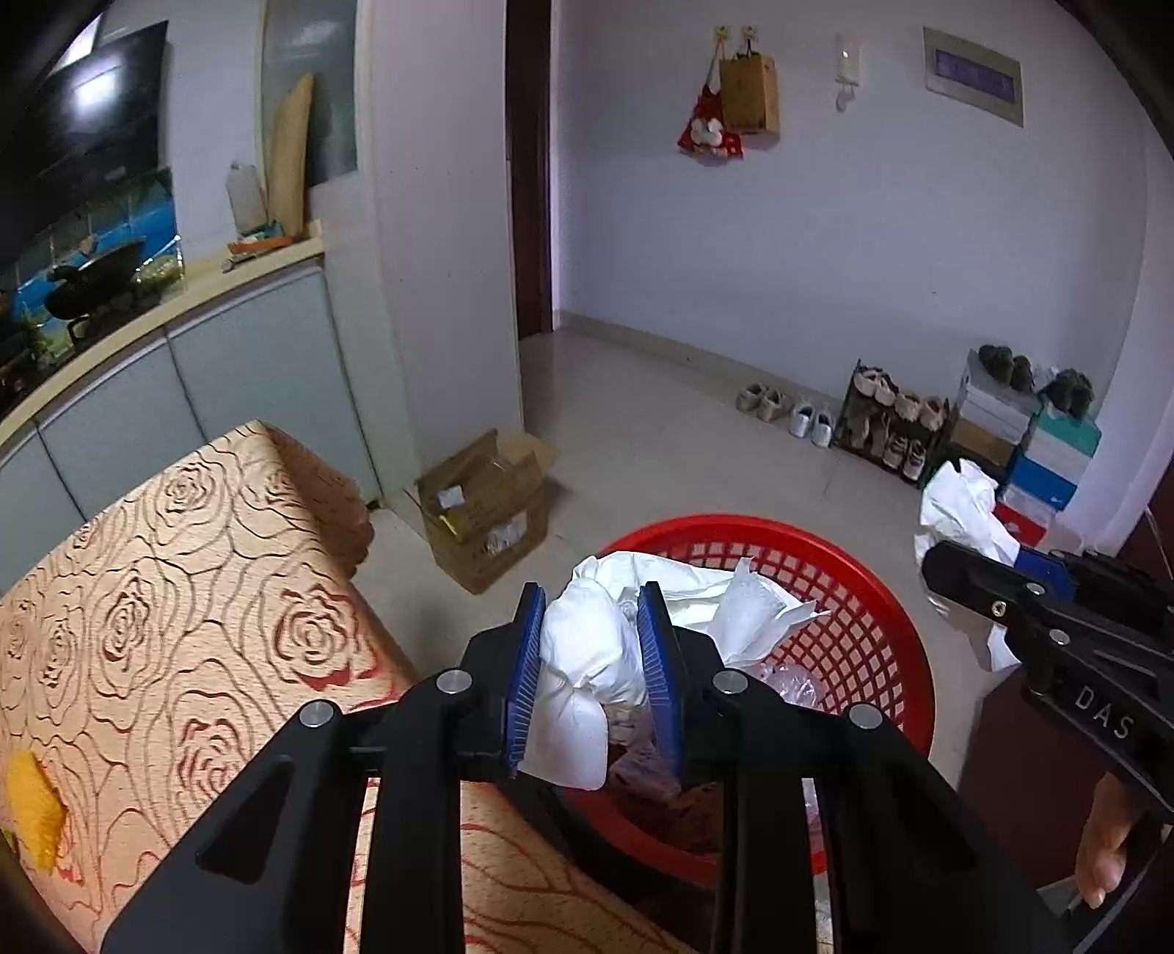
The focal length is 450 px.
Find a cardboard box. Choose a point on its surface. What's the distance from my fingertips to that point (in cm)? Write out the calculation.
Where the fingertips would meet: at (585, 605), depth ≈ 13.1 cm
Cardboard box: at (495, 521), depth ≈ 96.8 cm
Ahead = object depth − fingertip depth = 96.8 − 13.1 = 83.7 cm
Right of the fingertips ≈ -19.6 cm
Down from the fingertips ≈ 3.8 cm
Total distance = √(ahead² + right² + down²) = √(83.7² + (-19.6)² + 3.8²) = 86.0 cm
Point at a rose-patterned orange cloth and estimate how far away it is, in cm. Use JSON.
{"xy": [250, 561], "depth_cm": 21.7}
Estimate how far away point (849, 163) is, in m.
1.067
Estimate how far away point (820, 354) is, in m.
1.561
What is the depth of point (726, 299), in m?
1.707
